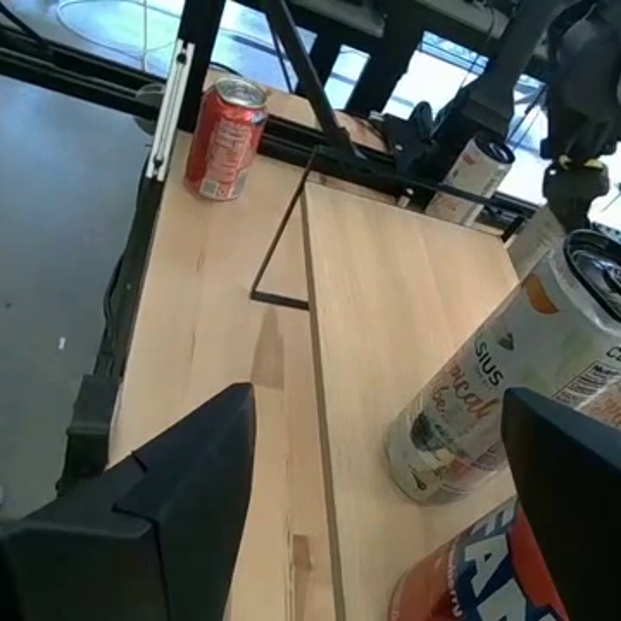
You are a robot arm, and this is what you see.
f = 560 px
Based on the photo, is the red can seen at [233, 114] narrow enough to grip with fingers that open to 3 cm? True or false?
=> False
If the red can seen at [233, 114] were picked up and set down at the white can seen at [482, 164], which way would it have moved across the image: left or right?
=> right
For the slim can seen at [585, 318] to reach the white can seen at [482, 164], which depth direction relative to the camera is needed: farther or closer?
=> farther
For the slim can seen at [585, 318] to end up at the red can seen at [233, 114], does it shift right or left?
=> left
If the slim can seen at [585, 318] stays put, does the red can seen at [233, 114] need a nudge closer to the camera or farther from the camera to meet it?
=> closer
